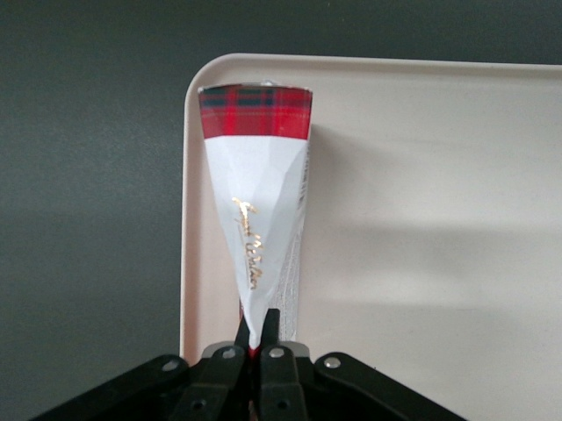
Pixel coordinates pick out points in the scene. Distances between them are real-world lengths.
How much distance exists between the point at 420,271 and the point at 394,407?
0.155 meters

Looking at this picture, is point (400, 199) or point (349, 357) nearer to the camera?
point (349, 357)

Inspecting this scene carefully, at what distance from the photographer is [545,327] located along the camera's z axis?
0.230 metres

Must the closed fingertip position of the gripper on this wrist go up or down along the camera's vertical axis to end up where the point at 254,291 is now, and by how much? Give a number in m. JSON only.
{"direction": "up", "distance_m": 0.025}

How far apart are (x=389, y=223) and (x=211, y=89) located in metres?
0.152

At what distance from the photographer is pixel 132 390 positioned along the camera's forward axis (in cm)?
9.6

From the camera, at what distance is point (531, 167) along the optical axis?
0.222 metres

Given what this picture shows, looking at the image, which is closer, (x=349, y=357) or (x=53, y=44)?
(x=349, y=357)

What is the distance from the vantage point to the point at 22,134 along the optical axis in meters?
0.232

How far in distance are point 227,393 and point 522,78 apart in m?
0.251

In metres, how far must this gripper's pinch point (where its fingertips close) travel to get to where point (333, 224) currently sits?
0.091

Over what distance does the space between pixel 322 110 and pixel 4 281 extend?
25.3 cm

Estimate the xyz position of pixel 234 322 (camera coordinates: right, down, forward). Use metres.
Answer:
(-0.035, 0.075, 0.237)

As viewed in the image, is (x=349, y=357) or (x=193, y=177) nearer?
(x=349, y=357)

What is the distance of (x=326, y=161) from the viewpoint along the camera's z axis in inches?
8.85

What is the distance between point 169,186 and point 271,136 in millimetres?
134

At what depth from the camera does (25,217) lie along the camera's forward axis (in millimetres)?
237

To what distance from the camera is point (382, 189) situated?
225 millimetres

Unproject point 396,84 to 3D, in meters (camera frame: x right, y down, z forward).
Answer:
(0.073, -0.085, 0.220)

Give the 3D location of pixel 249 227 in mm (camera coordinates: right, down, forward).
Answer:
(-12, 4, 119)

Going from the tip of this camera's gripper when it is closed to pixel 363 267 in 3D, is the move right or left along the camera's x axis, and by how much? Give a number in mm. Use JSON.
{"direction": "right", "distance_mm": 66}

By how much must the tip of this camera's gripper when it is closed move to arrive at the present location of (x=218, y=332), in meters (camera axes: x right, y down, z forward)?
(-0.034, 0.030, 0.074)

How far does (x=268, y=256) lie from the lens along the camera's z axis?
0.122m

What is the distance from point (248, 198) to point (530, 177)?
0.670 ft

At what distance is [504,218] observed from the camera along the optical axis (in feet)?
0.738
